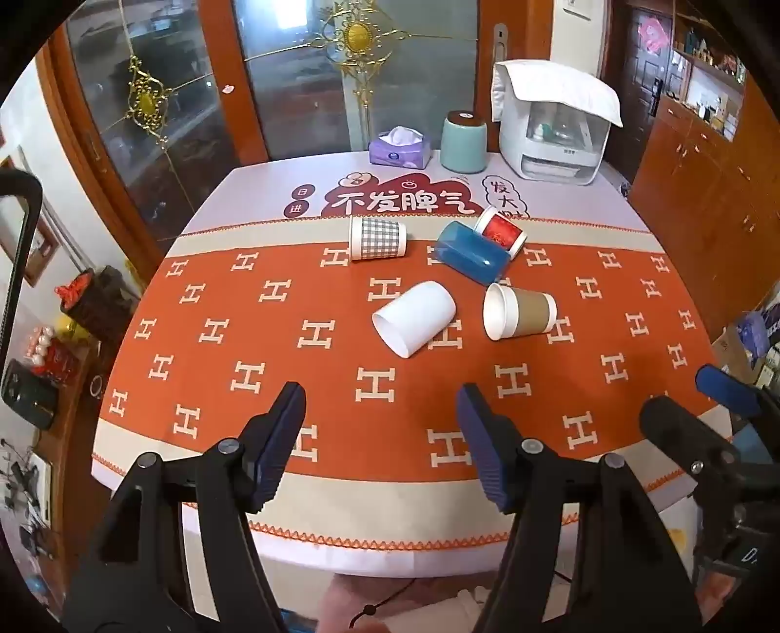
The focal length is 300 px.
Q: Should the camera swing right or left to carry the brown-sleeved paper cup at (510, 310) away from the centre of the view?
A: left
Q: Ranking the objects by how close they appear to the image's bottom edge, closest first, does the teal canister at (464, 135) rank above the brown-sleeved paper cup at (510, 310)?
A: no
